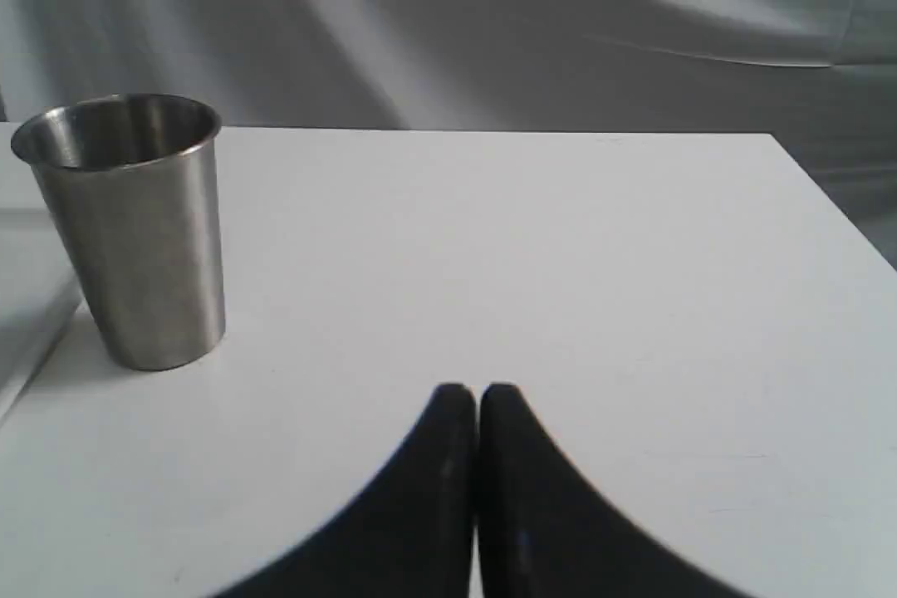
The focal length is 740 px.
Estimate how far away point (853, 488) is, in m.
0.359
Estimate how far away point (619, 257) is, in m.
0.526
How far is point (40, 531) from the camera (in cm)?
30.4
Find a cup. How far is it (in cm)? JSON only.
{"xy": [116, 150], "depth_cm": 39.0}
